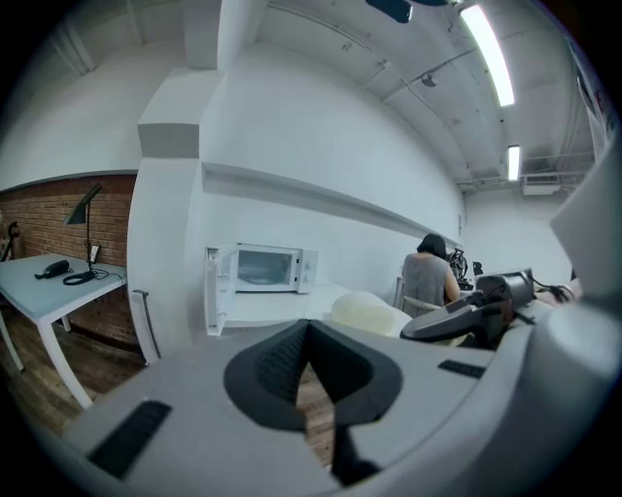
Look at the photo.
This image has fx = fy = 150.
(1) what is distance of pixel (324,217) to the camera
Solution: 122.0 centimetres.
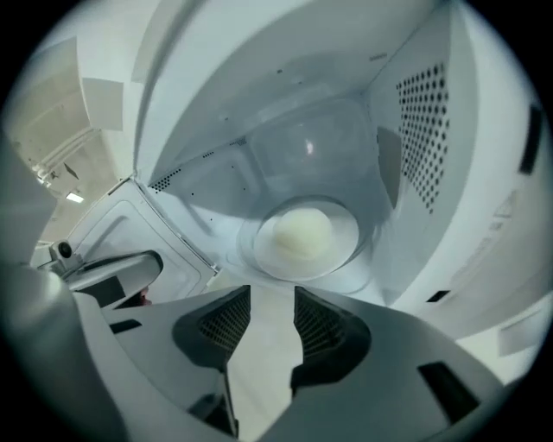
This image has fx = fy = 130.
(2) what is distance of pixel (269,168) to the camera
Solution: 34.3 centimetres.
